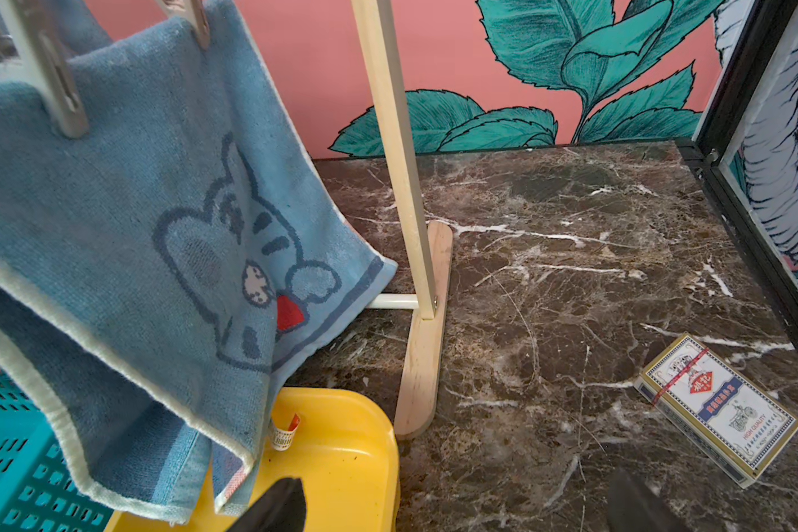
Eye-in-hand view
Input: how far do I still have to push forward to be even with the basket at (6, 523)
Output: Around 5.4 cm
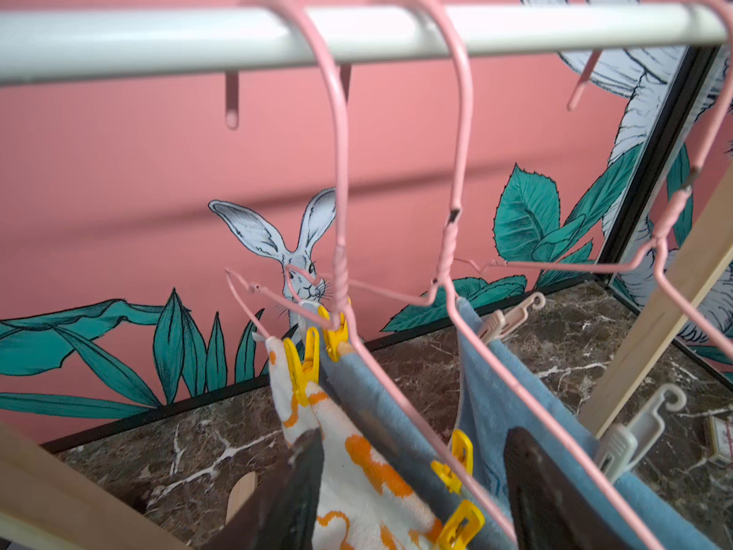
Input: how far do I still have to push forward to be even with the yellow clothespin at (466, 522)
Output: Around 3.2 cm
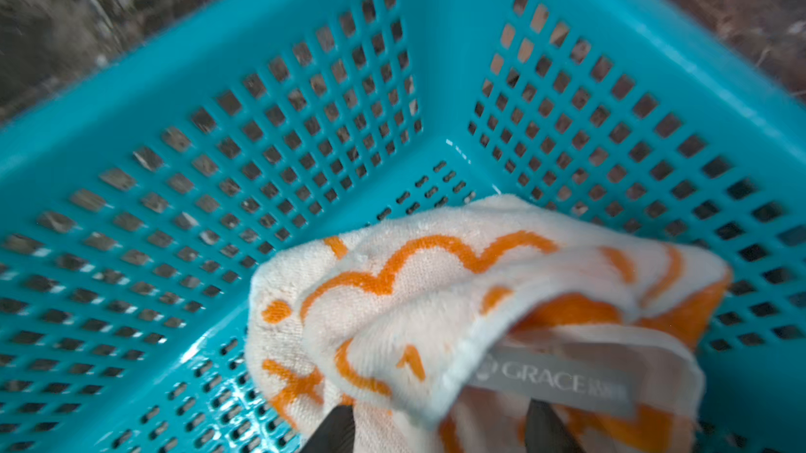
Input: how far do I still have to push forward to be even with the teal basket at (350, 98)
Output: Around 9.9 cm
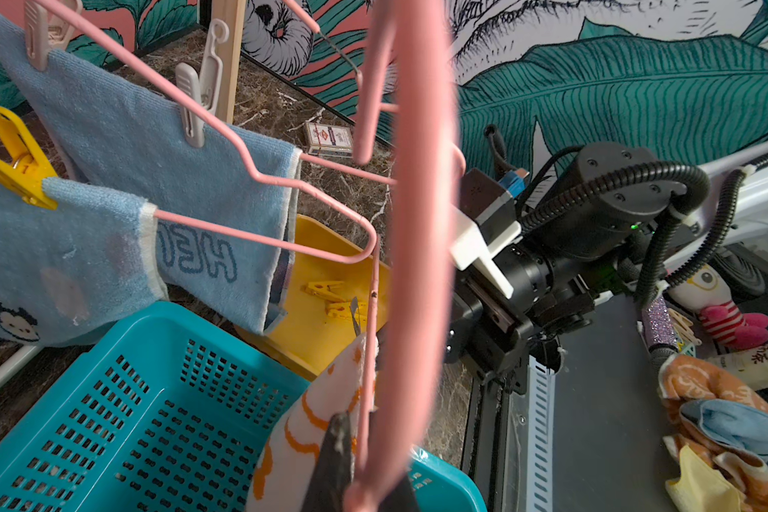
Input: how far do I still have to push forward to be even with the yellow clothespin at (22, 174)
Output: Around 9.3 cm
